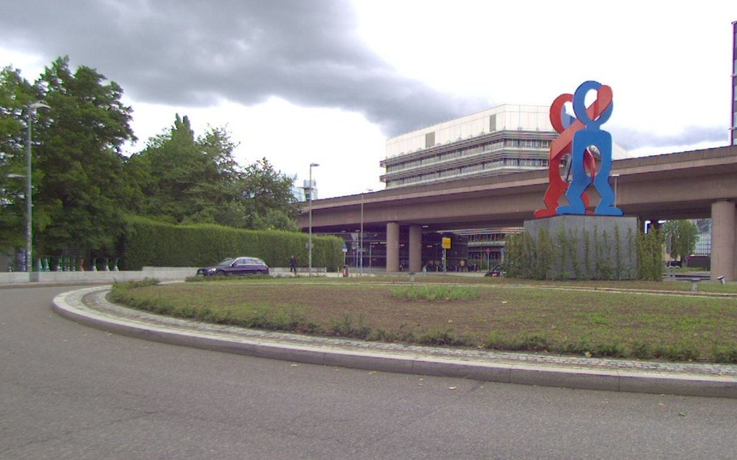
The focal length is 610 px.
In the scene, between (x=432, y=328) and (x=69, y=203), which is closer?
(x=432, y=328)

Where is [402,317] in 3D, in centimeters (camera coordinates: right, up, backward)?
(63, -158, -1134)

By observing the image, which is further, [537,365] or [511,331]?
[511,331]

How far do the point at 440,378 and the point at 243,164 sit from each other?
60504 millimetres

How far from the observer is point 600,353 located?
8378 millimetres

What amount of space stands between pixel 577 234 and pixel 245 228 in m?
40.9

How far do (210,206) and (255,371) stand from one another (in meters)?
54.3

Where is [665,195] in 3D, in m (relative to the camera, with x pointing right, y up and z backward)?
(30.81, 3.37, -63.66)

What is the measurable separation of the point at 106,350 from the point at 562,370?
671 centimetres

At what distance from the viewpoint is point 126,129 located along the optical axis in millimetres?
46577

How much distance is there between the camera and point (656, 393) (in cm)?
655

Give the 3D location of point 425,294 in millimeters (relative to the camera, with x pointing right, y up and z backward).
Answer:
(1245, -1366, -13305)

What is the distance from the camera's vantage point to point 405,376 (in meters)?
7.50

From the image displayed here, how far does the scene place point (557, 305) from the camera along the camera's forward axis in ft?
39.1

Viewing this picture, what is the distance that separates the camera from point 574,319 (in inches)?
416

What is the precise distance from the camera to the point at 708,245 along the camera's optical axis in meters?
60.0

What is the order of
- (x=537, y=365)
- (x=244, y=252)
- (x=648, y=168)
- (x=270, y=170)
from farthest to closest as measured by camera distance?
(x=270, y=170) → (x=648, y=168) → (x=244, y=252) → (x=537, y=365)

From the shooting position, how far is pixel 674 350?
8035 millimetres

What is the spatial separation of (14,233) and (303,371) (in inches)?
1515

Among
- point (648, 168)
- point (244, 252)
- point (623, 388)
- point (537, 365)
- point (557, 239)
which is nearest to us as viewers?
point (623, 388)

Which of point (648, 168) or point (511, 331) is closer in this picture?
point (511, 331)

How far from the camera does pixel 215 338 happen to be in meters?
9.28

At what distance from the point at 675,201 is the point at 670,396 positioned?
6968 centimetres
